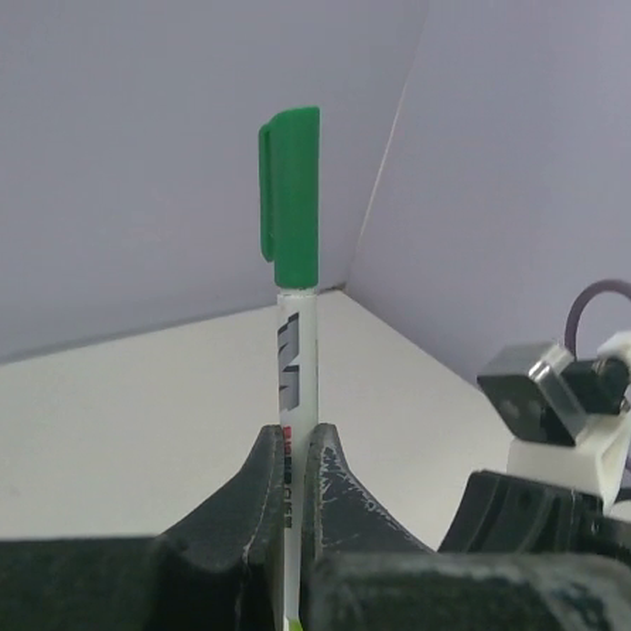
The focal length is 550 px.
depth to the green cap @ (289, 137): 13 cm.
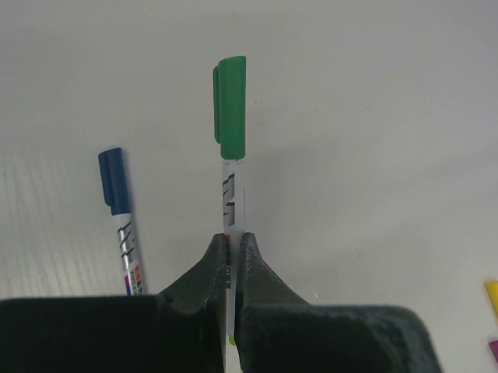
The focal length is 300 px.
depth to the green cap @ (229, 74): 12 cm.
